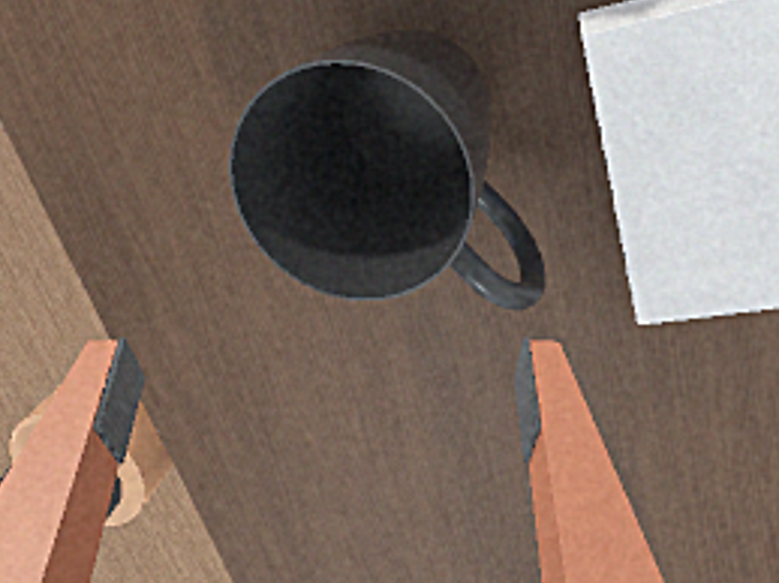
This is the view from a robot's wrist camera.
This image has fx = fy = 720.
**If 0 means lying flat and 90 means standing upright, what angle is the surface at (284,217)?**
89°

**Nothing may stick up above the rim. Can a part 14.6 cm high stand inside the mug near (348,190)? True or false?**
false

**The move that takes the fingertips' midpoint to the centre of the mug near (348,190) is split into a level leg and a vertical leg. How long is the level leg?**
2.1 cm

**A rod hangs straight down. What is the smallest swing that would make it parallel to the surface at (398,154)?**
90°

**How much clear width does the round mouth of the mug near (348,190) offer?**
7.6 cm

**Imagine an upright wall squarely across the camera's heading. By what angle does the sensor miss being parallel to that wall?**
58°

